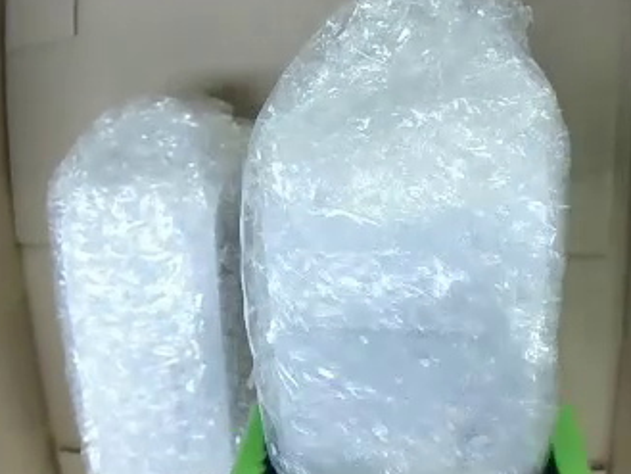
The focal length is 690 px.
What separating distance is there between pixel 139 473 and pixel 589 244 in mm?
175

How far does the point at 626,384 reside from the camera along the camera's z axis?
242 mm

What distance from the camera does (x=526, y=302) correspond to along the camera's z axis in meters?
0.114

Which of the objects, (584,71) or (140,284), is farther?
(584,71)

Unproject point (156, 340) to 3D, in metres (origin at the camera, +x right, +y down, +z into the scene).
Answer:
(-0.045, 0.029, 0.192)

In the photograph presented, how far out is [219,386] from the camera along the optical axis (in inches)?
7.64

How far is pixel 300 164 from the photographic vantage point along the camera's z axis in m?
0.113

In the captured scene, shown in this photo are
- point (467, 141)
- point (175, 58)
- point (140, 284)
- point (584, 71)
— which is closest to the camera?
point (467, 141)

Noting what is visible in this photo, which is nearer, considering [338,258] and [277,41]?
[338,258]

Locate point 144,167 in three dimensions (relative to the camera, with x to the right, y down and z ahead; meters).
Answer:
(-0.047, -0.019, 0.186)

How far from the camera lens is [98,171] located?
0.612ft

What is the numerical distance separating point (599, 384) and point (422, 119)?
18.6 cm

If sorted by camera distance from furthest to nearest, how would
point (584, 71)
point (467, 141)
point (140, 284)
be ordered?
point (584, 71) → point (140, 284) → point (467, 141)

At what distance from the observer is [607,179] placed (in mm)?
236

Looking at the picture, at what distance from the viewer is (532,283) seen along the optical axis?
0.373 feet

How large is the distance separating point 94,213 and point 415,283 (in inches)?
4.23

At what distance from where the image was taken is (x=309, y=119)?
11.5 centimetres

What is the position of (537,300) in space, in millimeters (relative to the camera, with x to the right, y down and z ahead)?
(38, 11, 115)

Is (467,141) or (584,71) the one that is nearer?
(467,141)

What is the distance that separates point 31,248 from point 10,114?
57mm

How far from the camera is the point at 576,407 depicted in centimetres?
25.6

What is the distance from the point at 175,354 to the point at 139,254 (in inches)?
1.18

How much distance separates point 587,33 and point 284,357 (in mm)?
173
